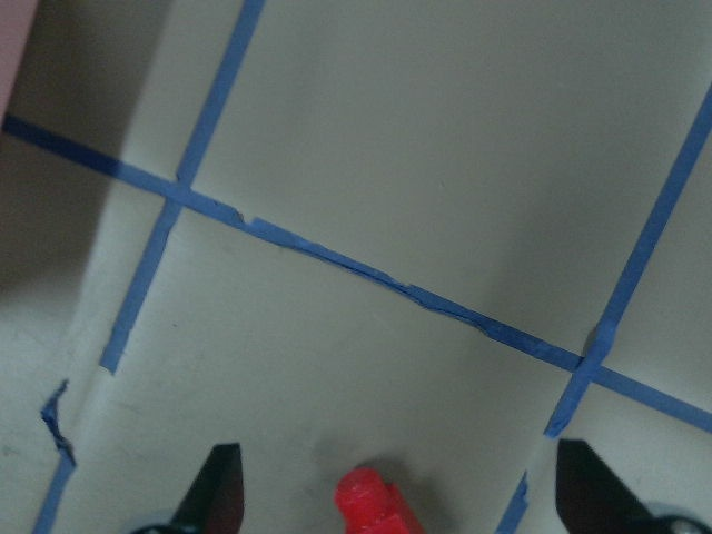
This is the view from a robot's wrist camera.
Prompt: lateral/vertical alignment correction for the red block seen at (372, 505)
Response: The move is 0.2 inches left and 2.7 inches down.

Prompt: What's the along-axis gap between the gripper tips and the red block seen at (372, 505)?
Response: 3.5 inches along the approach axis.

